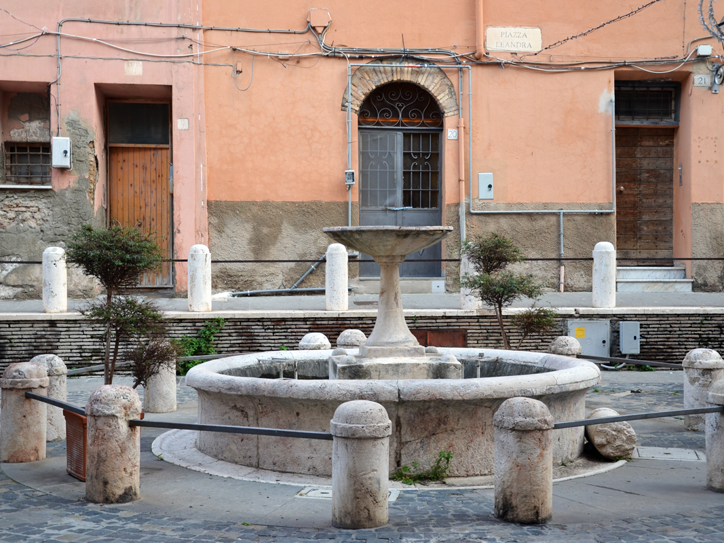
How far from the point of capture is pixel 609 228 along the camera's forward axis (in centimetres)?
1457

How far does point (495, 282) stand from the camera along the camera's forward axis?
10.0 meters

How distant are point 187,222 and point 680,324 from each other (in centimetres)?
787

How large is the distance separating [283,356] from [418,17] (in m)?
8.84

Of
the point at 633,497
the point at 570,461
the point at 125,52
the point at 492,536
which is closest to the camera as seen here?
the point at 492,536

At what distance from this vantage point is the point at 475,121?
14444 mm

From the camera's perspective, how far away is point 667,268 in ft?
48.7

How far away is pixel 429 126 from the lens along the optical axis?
48.2 feet

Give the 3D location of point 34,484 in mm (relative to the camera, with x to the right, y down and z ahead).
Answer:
(-2175, 1415, 5315)

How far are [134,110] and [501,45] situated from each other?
22.1 ft

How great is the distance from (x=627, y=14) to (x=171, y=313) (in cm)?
982

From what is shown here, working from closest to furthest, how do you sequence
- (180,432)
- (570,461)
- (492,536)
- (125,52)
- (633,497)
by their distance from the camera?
(492,536) → (633,497) → (570,461) → (180,432) → (125,52)

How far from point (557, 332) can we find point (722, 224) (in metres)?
5.40

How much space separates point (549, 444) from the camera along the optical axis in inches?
173

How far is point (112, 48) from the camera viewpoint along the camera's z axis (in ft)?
43.7

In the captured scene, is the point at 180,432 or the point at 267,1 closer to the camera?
the point at 180,432

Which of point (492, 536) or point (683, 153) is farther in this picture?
point (683, 153)

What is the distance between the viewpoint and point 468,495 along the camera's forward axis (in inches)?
196

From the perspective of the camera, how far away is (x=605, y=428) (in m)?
5.89

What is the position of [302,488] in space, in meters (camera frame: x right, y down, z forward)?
(-0.38, 1.39, 5.11)

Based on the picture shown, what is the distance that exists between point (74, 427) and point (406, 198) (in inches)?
398

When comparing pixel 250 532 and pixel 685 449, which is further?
pixel 685 449

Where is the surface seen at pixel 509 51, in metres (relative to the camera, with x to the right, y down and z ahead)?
(2.69, -4.00, 14.49)
